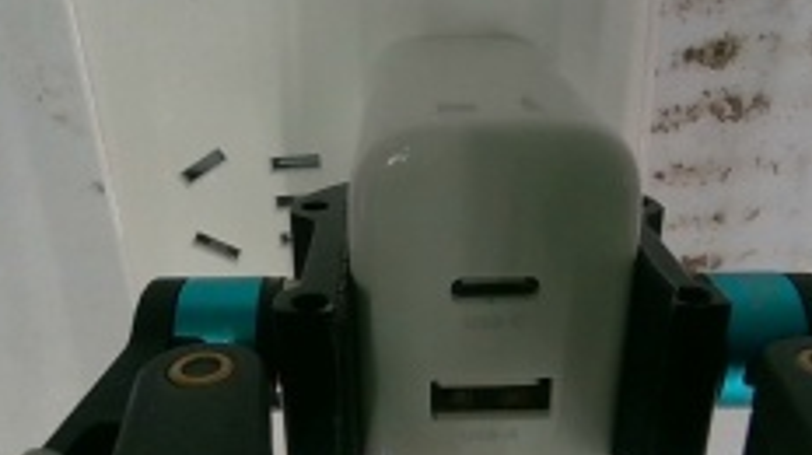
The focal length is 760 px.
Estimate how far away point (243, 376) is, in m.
0.074
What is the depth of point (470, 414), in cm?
8.9
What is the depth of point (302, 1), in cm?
10.8
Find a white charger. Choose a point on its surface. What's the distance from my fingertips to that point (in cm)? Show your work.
Where the fingertips would meet: pixel (454, 306), depth ≈ 11.2 cm
White charger: pixel (495, 211), depth ≈ 7.9 cm
Forward = object depth - fingertip depth = 7.9 - 11.2 = -3.3 cm
Right of the fingertips ≈ 0.2 cm
Down from the fingertips ≈ -1.2 cm
Distance = √(forward² + right² + down²) = √((-3.3)² + 0.2² + (-1.2)²) = 3.5 cm
